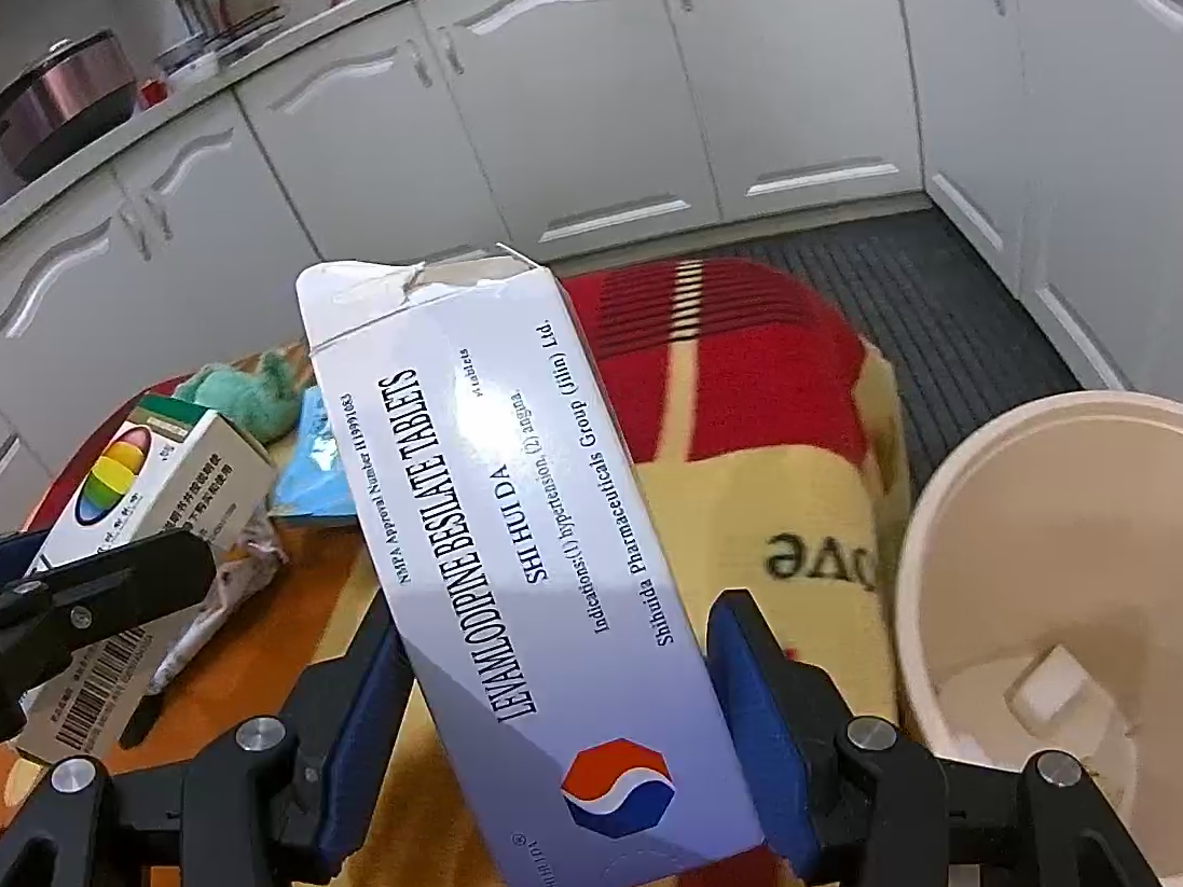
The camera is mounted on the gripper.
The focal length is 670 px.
- width of the white bent box seen at column 536, row 608?
Options: 4.4 cm | 31.7 cm | 16.4 cm | 8.5 cm
- 4.4 cm
- Looking at this photo, what's the depth of the white bent box seen at column 536, row 608?
Options: 2.2 cm | 10.2 cm | 4.7 cm | 1.0 cm
- 10.2 cm
- Between the white bent box seen at column 536, row 608 and the cream trash bin seen at column 1058, row 536, how far is it?
Options: 37.8 cm | 26.0 cm | 12.3 cm | 17.9 cm
- 37.8 cm
